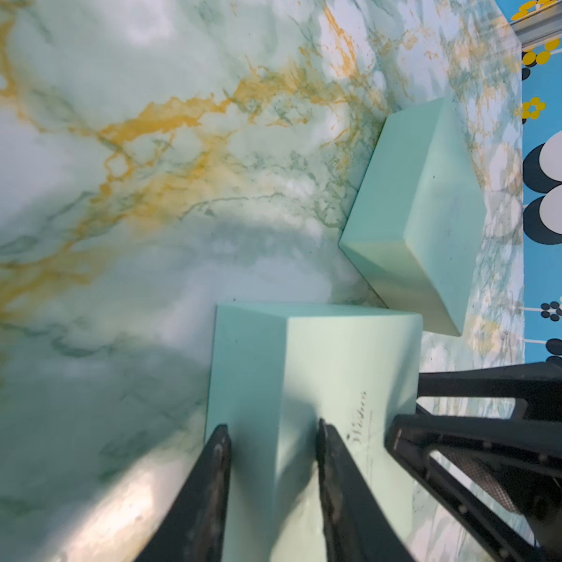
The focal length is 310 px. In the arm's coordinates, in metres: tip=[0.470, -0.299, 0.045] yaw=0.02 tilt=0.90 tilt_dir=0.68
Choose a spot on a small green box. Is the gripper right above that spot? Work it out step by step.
Small green box: at (331, 370)
Spot straight below the gripper: (264, 446)
Error right in the picture ≈ 0.019 m
Error up in the picture ≈ 0.020 m
Picture right, in the arm's axes = (cos(yaw), sin(yaw)) = (cos(0.02), sin(0.02)) = (1.000, 0.020)
Picture up, in the arm's axes = (-sin(yaw), cos(yaw)) = (-0.020, 1.000)
Move = error right × picture right + error up × picture up = 0.019 × (1.000, 0.020) + 0.020 × (-0.020, 1.000) = (0.019, 0.020) m
Goal = tip + move = (0.470, -0.299) + (0.019, 0.020) = (0.489, -0.279) m
Distance to move = √(0.019² + 0.020²) = 0.028 m
Lined up (within 0.02 m)? 0.028 ≥ 0.02, so no
